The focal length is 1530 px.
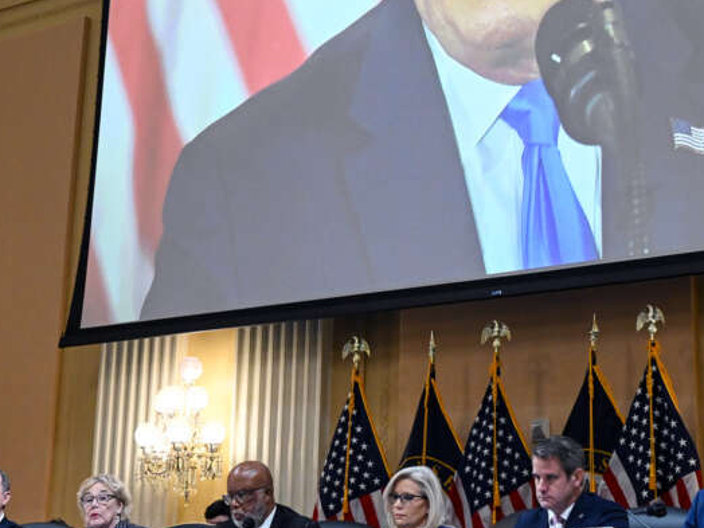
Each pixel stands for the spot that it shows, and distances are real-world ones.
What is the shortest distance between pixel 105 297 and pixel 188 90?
3.68 ft

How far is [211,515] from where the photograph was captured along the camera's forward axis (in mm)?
6687

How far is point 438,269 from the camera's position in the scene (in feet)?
21.4

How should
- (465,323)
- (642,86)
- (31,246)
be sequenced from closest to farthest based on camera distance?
(642,86)
(465,323)
(31,246)

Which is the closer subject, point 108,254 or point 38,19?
point 108,254

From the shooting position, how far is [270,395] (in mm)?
7716

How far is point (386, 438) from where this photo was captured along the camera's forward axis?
733 cm

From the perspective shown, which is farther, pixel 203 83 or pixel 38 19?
pixel 38 19

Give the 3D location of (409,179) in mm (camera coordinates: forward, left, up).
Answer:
(6726, -251, 372)

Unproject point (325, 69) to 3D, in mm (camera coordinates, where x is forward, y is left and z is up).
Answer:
(7150, 123, 912)

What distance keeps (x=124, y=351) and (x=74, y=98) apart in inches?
63.4

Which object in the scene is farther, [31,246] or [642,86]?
[31,246]

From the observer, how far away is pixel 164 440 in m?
7.88

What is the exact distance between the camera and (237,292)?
7.22 meters

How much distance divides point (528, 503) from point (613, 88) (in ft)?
5.97

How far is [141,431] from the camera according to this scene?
7.87 m

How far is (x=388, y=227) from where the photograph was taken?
22.1ft

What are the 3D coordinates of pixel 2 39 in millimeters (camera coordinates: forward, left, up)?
(9563, 2191, 1404)

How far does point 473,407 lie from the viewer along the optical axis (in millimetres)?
7033

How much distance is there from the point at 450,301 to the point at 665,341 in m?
0.94

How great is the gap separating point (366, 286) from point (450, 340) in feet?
2.15

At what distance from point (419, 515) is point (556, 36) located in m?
2.14

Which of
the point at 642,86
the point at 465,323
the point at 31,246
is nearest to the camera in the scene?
the point at 642,86
